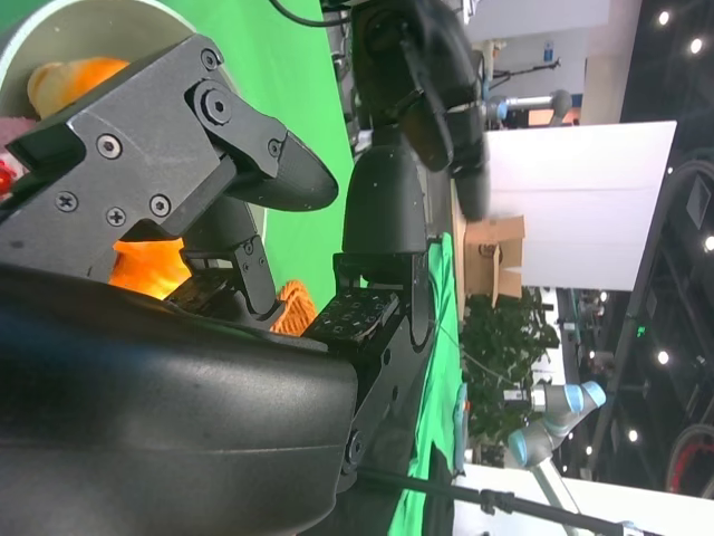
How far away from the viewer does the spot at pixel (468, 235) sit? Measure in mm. approx. 2460 mm
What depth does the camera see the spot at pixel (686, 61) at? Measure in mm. approx. 4276 mm
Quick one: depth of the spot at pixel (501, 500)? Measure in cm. approx. 79 cm
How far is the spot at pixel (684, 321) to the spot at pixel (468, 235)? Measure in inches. approx. 143 in
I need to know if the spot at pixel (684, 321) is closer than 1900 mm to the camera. nope
